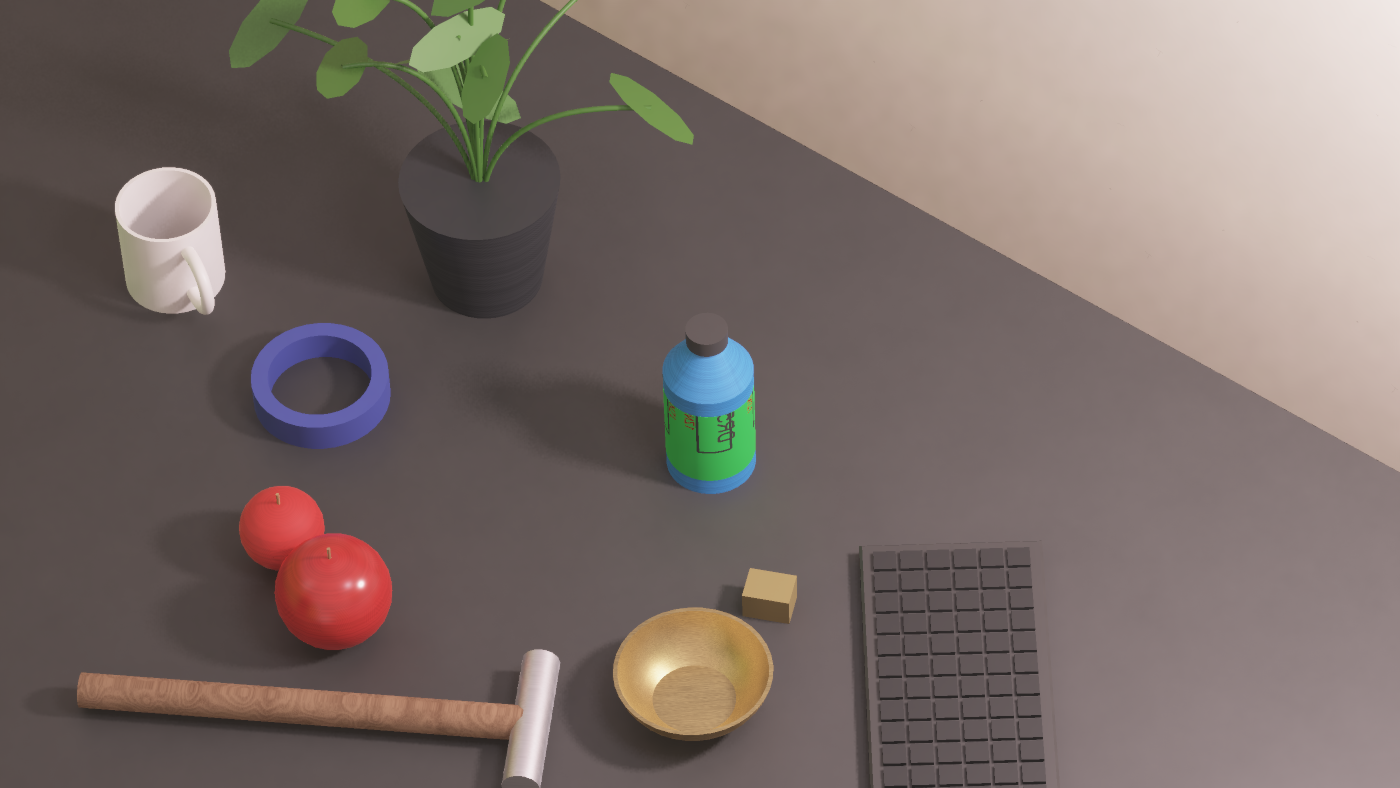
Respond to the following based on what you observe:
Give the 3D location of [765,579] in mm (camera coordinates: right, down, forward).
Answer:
(46, 131, 3973)

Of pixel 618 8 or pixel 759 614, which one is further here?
pixel 618 8

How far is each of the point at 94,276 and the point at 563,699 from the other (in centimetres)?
53.8

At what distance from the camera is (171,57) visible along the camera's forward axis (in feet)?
14.27

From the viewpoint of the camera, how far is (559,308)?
4.17 metres

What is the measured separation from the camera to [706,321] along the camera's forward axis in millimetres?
3970

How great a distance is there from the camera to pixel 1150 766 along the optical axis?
3.89m

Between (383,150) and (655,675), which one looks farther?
(383,150)

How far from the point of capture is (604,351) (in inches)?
163.18

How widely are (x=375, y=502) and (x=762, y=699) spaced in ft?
1.15

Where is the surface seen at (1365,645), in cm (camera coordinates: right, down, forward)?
(46.7, 17.6, 395.1)

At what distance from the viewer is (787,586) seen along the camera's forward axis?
396.8cm

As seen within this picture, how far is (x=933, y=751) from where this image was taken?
3880 mm

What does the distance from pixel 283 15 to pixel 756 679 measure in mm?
602

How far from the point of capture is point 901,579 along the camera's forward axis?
13.051 ft

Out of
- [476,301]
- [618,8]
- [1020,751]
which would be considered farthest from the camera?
[618,8]

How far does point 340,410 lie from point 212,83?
371mm
